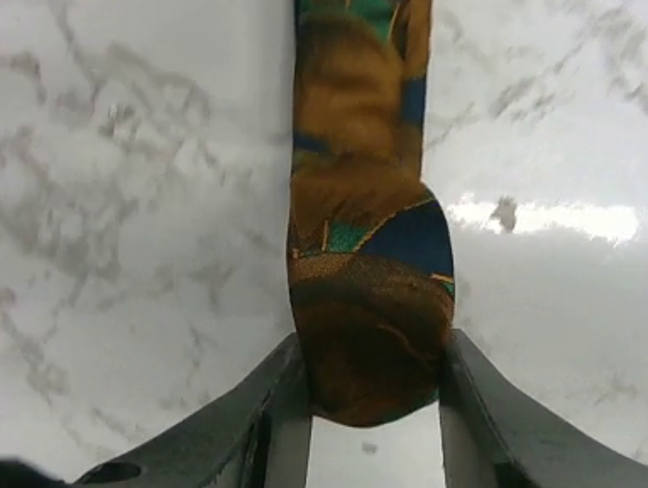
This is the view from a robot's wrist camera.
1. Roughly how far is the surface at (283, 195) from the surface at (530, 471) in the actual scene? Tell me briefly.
About 0.147 meters, straight-line.
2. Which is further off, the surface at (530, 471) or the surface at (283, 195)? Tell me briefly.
Farther: the surface at (283, 195)
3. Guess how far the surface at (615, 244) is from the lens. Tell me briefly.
It's roughly 0.207 meters from the lens.
